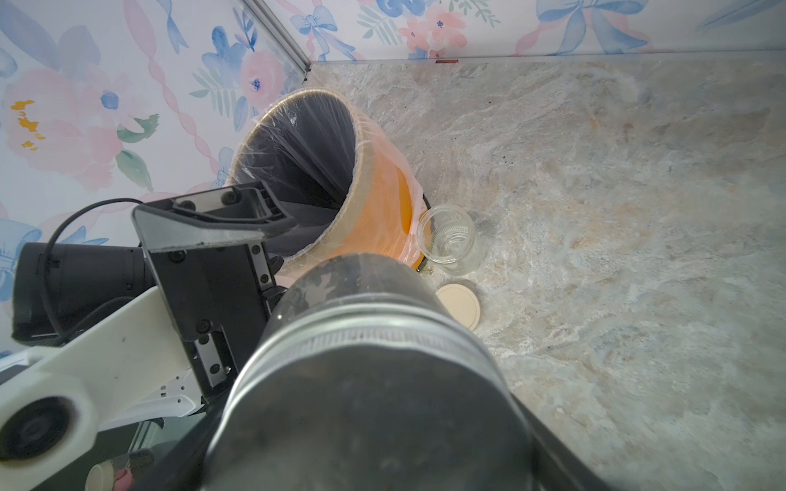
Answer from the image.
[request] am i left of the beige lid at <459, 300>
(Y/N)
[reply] Y
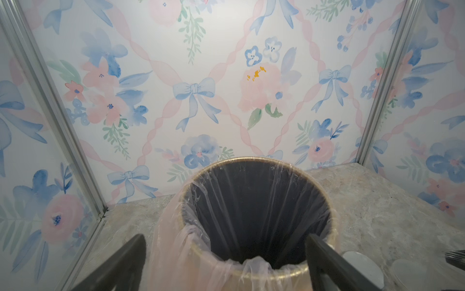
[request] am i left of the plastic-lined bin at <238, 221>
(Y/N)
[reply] Y
